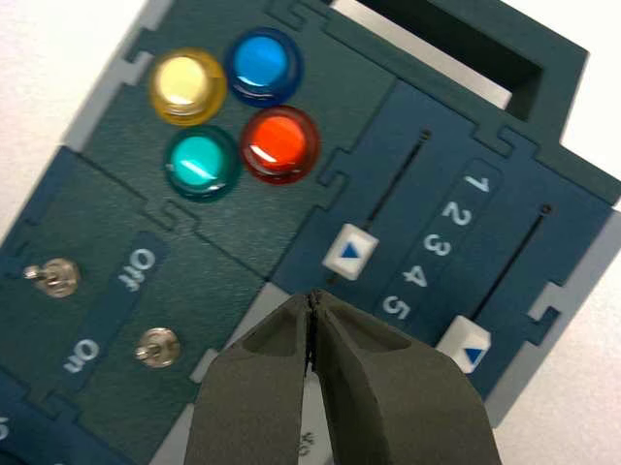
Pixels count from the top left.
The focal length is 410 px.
**How far back from the lens is point [311, 169]? (in cm) Reply in plain English.**
That's 17.0cm.

**Quick check: how far is point [390, 201] from point [49, 246]? (in cm) Reply in plain English.**
They're about 14.8cm apart.

**How far off is point [145, 253] from whoever took this picture? (in cm) Reply in plain English.**
I'd say 17.2cm.

**How far apart, point to point, are point [407, 100] and point [145, 253]? (in cm) Reply in plain English.**
Roughly 12.6cm in a straight line.

**distance camera point [407, 100]
(in cm) Reply in plain English.**
It's roughly 17.0cm from the lens.

